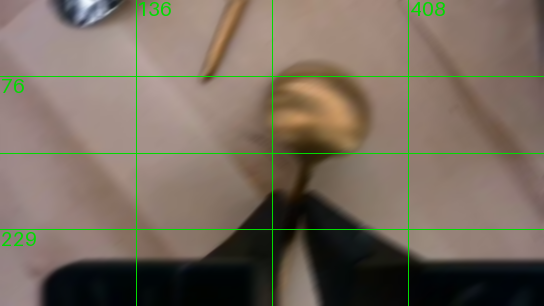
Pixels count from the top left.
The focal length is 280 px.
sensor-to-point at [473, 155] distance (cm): 11.2
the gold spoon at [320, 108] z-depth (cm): 9.1
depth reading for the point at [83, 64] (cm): 10.4
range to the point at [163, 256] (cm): 10.9
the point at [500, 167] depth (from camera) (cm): 11.3
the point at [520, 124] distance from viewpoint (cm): 11.2
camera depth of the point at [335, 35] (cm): 10.7
